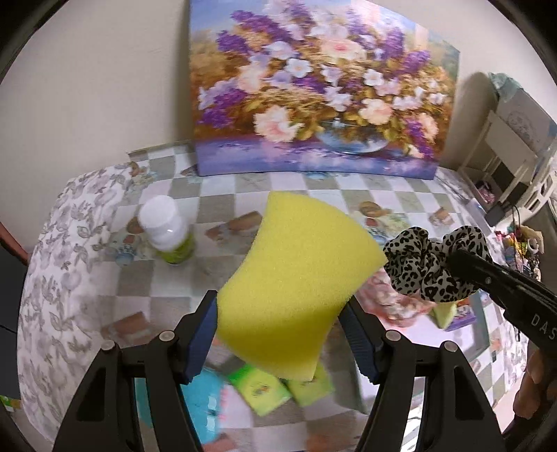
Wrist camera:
**To have a horizontal scan of the image reach the yellow sponge only after the white-capped bottle at (167, 233), should it begin at the right or left edge?**
left

**Which side of the white-capped bottle at (167, 233) needs a block so the flower painting can't slide sideways into it, left or right, from the camera's view?**
right

**If a function returns true when its first argument is nearer the camera, does `check(the flower painting, the yellow sponge)` return true?**
no

**Would a student be correct in claiming the camera is closer to the flower painting than to the yellow sponge?**
no

